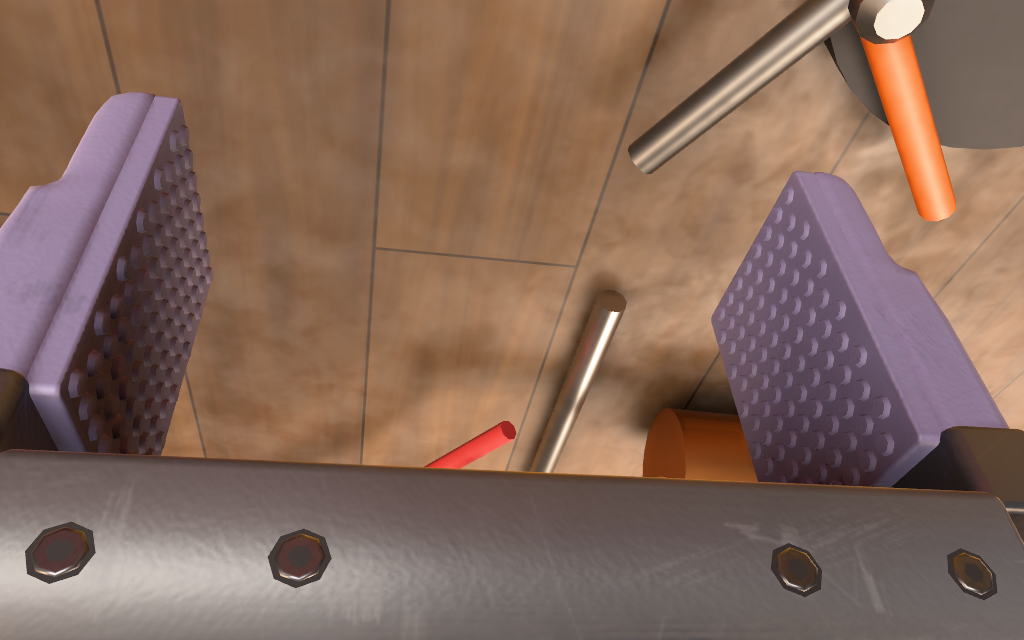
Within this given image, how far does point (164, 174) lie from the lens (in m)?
0.10

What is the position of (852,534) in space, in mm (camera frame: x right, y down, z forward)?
(32, 20, 71)

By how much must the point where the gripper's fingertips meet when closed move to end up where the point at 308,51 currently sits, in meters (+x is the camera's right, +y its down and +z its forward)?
(-0.103, -0.124, 0.265)

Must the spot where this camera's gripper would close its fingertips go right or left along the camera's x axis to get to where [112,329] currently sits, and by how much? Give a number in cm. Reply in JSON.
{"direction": "left", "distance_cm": 4.3}

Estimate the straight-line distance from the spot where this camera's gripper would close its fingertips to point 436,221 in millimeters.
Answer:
366

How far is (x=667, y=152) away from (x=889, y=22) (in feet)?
0.39

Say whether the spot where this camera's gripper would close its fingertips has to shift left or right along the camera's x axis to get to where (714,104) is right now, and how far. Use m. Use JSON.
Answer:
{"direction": "right", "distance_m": 0.105}

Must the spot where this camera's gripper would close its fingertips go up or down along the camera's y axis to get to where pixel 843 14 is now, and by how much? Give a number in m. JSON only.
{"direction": "up", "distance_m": 0.121}

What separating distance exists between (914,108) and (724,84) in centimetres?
9.7

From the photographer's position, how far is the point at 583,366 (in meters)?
0.58

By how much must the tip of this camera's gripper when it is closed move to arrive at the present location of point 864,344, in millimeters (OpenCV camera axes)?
(52, 20, -28)

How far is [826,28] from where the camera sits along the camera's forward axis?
0.35 metres

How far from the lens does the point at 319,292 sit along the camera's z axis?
0.54 metres

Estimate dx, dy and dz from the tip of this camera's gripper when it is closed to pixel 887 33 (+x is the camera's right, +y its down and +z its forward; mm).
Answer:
(166, -108, 197)

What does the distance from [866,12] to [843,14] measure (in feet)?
0.06

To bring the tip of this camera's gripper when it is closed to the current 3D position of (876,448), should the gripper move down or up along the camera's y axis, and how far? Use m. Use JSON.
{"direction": "down", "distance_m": 0.033}

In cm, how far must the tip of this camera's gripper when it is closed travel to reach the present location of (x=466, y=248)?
38.2

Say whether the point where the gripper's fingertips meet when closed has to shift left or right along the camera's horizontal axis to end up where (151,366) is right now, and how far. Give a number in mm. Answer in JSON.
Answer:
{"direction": "left", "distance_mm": 46}

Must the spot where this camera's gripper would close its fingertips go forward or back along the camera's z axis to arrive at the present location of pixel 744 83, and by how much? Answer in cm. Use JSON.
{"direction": "forward", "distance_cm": 23.8}

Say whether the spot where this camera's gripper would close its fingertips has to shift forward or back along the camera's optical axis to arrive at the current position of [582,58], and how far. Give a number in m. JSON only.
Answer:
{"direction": "forward", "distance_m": 0.277}
